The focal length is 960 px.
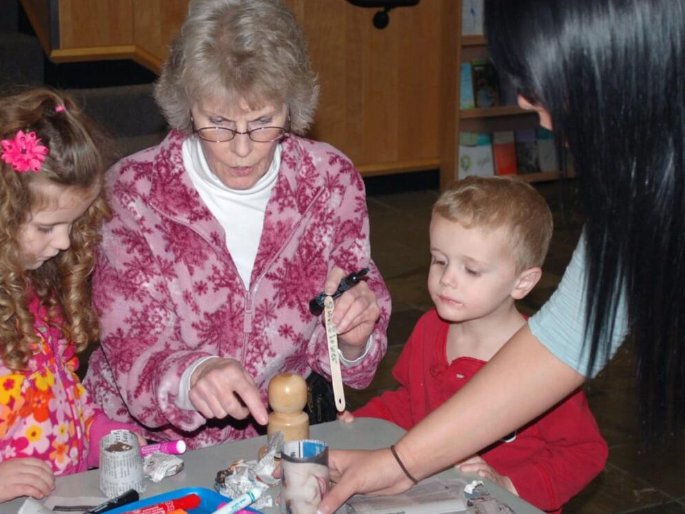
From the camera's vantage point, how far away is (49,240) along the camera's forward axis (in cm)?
172

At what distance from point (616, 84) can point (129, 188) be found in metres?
1.06

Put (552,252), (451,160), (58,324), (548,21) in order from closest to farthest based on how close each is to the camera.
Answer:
(548,21) < (58,324) < (552,252) < (451,160)

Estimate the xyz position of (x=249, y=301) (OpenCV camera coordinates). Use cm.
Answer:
(-19, 9, 195)

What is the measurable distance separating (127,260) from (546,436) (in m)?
0.88

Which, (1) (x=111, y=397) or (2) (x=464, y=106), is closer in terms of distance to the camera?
(1) (x=111, y=397)

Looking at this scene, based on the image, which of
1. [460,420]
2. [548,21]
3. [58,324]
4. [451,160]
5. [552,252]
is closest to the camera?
[548,21]

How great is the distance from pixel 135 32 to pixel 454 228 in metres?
3.66

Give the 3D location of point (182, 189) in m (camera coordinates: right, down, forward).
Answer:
(-0.32, -0.14, 1.92)

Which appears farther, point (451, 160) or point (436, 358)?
point (451, 160)

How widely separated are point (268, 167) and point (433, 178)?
457 cm

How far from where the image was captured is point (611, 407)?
3637 mm

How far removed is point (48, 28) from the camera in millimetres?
4700

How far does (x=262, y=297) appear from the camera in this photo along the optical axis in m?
1.97

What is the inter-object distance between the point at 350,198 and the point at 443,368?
419 millimetres

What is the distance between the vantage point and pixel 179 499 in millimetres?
1465

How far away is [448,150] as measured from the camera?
20.8 feet

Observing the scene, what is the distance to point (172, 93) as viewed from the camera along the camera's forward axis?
194 cm

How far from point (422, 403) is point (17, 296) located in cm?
85

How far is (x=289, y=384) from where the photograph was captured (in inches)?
61.4

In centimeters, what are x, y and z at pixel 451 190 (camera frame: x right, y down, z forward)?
(22, -14, 196)

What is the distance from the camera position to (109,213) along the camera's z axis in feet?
6.17

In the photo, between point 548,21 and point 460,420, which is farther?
point 460,420
